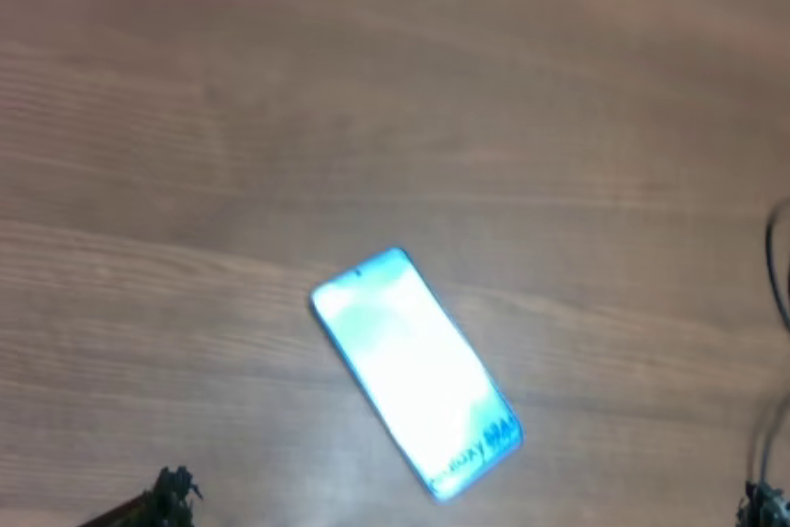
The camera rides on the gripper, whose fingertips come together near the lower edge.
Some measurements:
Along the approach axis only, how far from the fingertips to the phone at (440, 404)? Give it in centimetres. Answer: 24.4 centimetres.
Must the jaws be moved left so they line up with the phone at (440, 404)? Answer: Yes.
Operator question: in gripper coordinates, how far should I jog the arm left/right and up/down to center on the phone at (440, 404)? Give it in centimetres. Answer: 2.0 centimetres to the left; 14.7 centimetres down.
